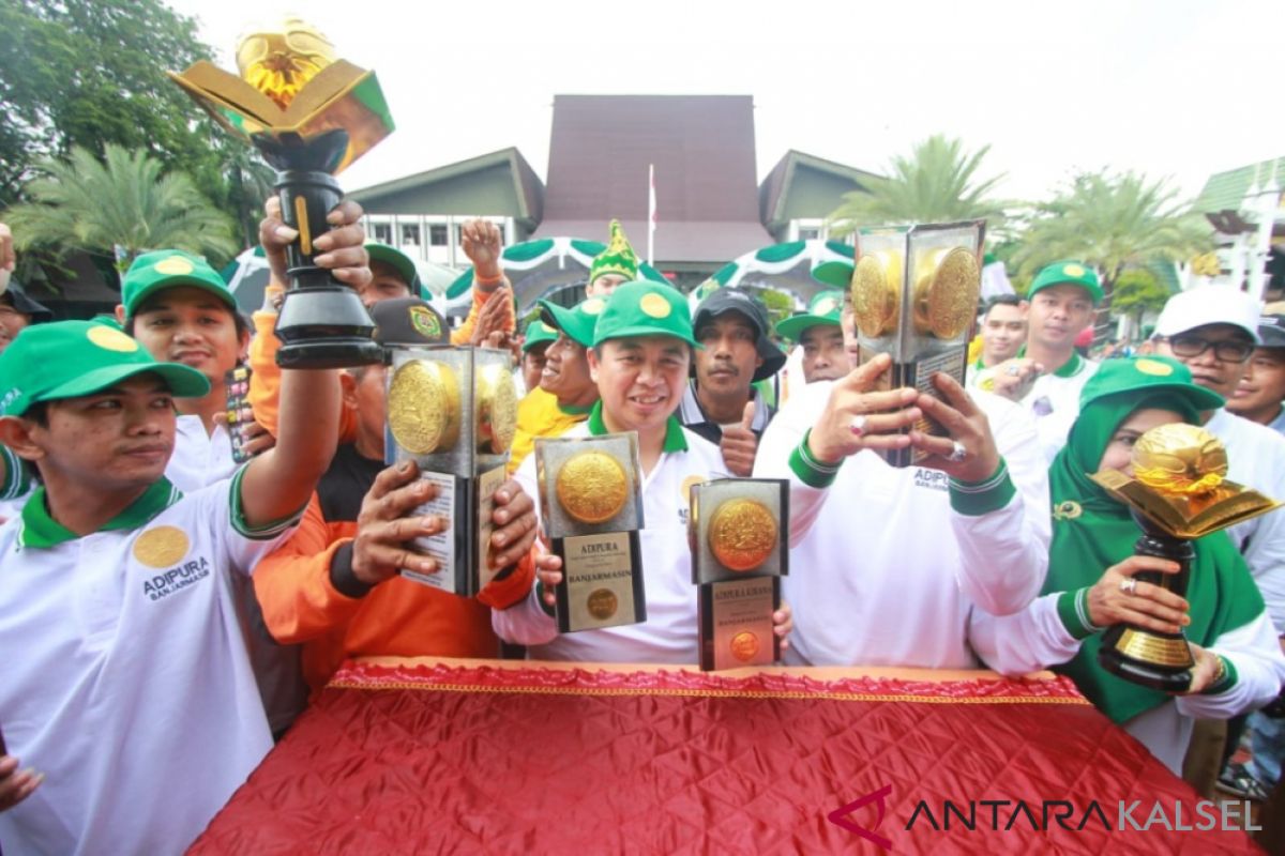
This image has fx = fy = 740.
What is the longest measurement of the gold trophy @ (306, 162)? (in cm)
I'd say 40.1 cm.
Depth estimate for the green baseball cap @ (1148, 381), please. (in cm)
That's 116.0 cm.
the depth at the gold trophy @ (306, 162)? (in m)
The depth is 0.868 m.
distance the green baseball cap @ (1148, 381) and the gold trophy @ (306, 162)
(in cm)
Approximately 124.7 cm.
